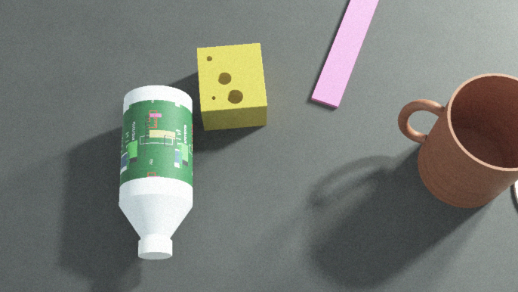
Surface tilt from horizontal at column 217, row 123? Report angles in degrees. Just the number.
90

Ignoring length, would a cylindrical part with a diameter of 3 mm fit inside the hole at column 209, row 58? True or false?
True.

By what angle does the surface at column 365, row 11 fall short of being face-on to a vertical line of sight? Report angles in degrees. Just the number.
0

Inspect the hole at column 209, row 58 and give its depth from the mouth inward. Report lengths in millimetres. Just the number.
4

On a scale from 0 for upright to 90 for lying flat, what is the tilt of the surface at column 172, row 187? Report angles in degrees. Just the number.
55

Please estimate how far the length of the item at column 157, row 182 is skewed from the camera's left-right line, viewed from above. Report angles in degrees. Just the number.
87

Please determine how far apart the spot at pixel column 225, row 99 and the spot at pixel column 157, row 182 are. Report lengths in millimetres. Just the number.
113

